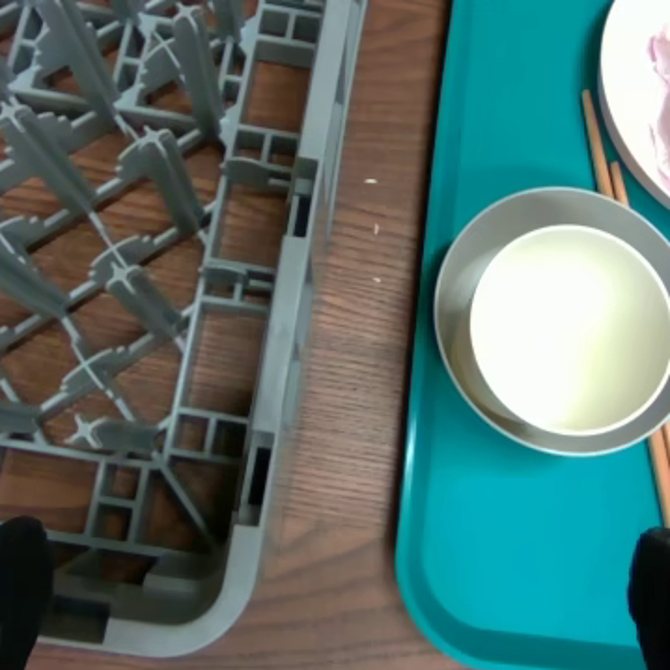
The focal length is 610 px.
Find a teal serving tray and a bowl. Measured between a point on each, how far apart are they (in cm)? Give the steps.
Teal serving tray: pixel (525, 521), depth ≈ 29.2 cm
Bowl: pixel (551, 206), depth ≈ 27.6 cm
Gap in the image plane ≈ 14.9 cm
Depth gap = 29.2 - 27.6 = 1.6 cm
Total distance = √(gap in the image plane² + depth gap²) = √(14.9² + 1.6²) = 15.0 cm
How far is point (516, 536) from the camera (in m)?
0.291
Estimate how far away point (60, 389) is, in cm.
28.4
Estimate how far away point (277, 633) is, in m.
0.276
